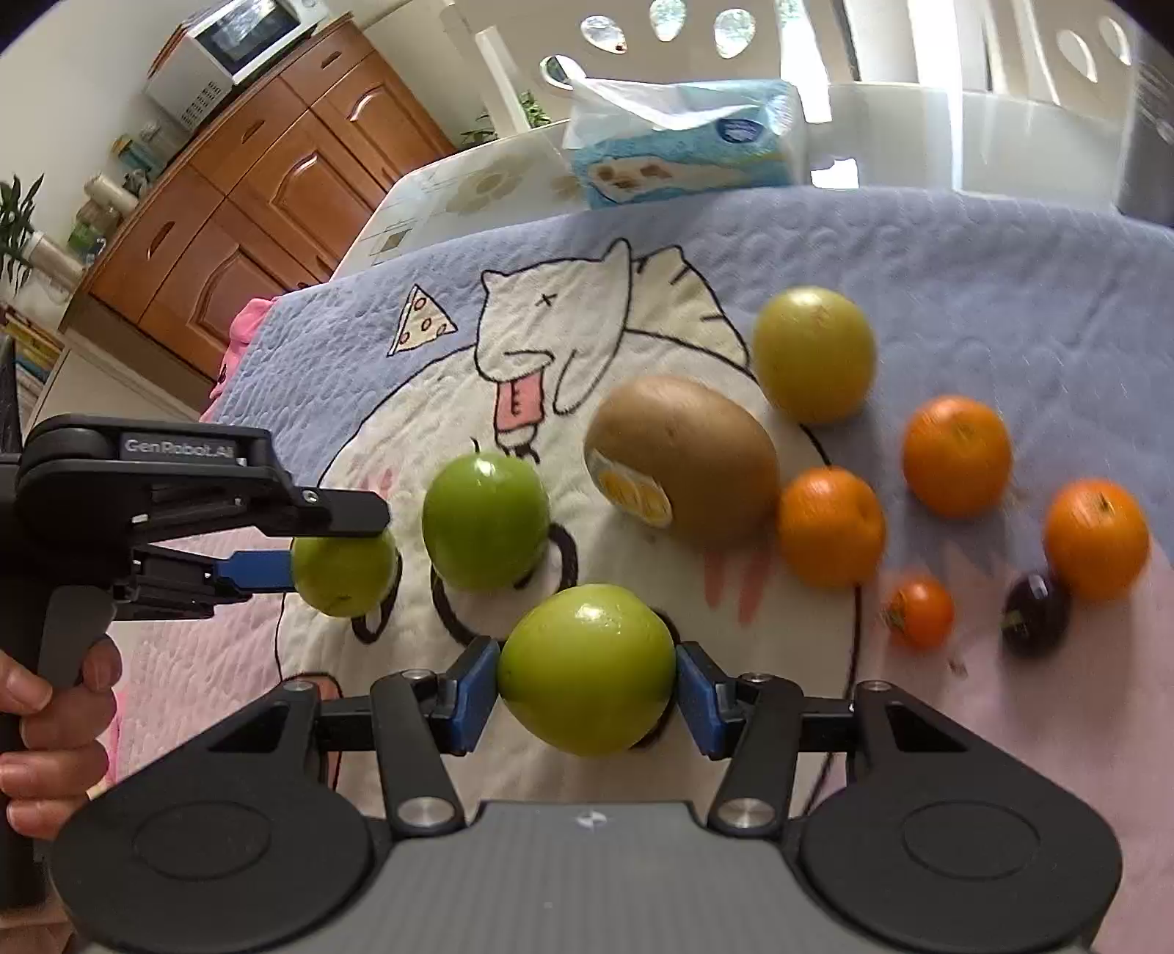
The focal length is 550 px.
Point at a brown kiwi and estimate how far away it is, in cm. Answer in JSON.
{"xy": [690, 459], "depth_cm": 15.8}
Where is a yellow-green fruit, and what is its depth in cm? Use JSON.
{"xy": [814, 353], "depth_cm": 16.3}
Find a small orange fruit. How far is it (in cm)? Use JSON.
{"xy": [916, 613], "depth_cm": 13.7}
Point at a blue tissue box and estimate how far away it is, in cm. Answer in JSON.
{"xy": [682, 142], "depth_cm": 24.5}
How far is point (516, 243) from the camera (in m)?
0.293
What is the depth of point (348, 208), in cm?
123.1
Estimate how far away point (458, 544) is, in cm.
19.2
